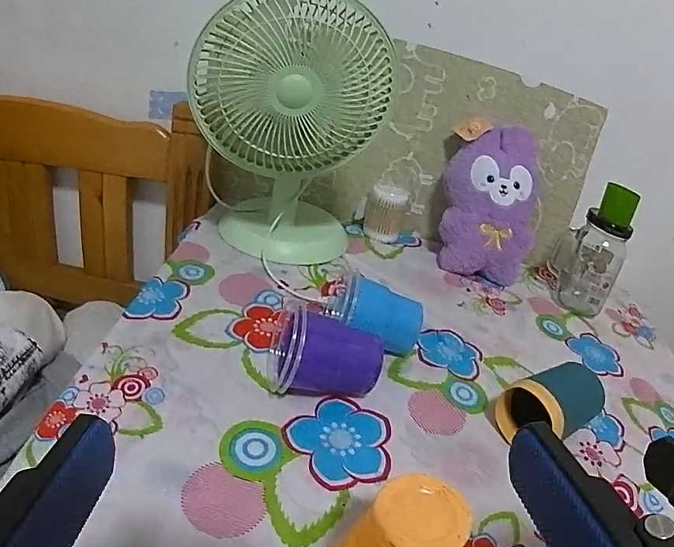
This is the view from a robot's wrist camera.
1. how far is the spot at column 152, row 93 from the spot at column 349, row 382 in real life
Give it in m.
0.528 metres
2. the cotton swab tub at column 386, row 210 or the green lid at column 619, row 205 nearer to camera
the green lid
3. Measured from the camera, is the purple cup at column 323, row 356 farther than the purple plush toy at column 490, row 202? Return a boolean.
false
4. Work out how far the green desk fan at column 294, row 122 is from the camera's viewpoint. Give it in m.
0.453 metres
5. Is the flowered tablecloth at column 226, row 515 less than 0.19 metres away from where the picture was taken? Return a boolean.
false
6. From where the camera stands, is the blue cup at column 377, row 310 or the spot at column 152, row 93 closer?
the blue cup at column 377, row 310
